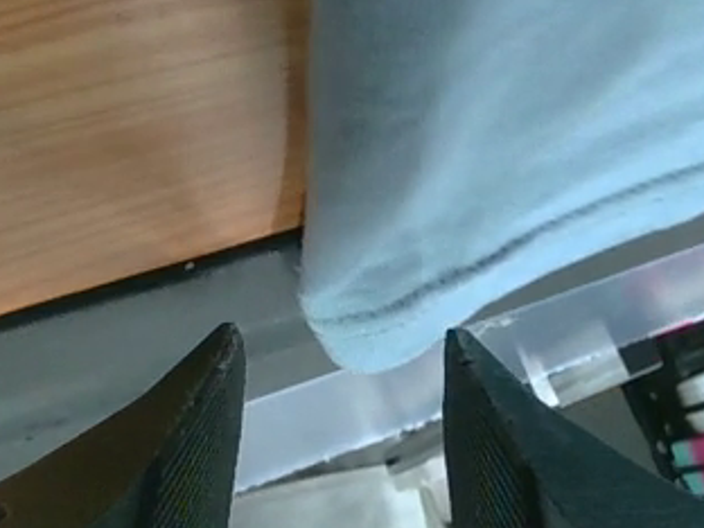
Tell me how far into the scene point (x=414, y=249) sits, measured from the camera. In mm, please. Around 139 mm.
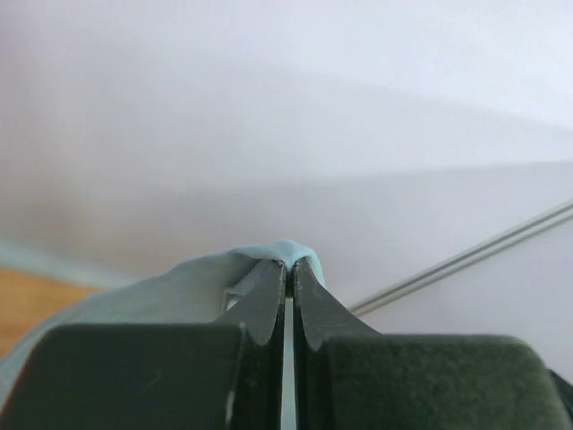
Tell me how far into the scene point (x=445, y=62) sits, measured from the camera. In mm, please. Around 433 mm.
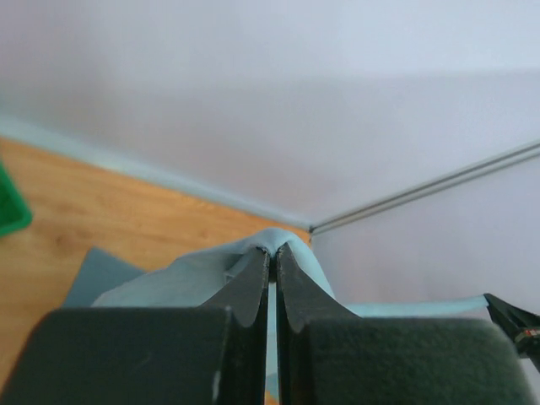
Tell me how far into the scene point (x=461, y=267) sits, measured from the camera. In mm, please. Around 786 mm.
